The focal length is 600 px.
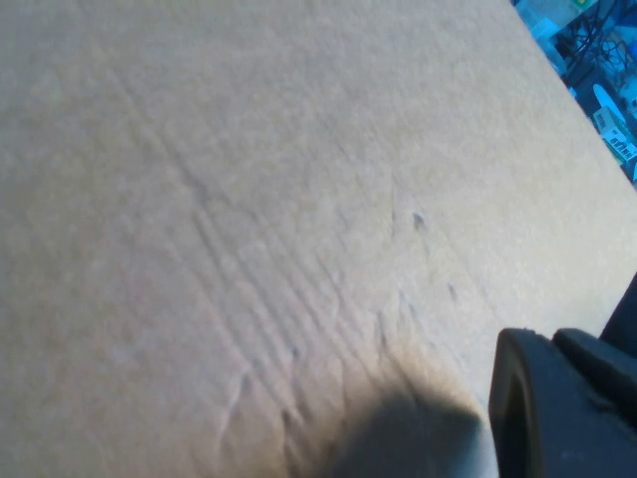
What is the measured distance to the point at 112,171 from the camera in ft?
0.378

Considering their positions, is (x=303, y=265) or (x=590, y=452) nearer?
(x=590, y=452)

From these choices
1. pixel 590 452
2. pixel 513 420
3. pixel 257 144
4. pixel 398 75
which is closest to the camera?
pixel 590 452

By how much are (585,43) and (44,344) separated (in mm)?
1483

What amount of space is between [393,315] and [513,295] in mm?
59

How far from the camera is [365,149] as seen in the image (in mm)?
174

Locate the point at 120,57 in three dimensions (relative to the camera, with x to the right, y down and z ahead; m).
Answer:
(-0.041, -0.040, 0.129)

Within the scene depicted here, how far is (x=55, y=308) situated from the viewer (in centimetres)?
9.8

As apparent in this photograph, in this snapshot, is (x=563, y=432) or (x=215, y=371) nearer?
(x=563, y=432)

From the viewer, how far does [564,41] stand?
134.1 centimetres

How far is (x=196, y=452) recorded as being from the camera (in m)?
0.103

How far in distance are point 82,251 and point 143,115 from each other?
3.6 centimetres

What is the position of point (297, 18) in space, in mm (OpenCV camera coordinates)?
(-4, -68, 180)

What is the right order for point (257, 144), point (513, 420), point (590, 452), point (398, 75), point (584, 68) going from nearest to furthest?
point (590, 452) → point (513, 420) → point (257, 144) → point (398, 75) → point (584, 68)

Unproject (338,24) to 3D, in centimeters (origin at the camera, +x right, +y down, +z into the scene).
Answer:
(0.9, -7.1, 19.4)

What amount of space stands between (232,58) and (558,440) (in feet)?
0.382

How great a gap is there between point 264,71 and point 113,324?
0.084 m

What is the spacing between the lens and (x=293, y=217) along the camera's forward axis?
143 mm

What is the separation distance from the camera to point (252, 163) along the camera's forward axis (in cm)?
14.2

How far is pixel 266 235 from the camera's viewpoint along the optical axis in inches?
5.31

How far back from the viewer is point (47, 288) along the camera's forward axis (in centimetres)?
9.8

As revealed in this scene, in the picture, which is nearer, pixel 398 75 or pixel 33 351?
pixel 33 351

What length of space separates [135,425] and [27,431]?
1.6 cm
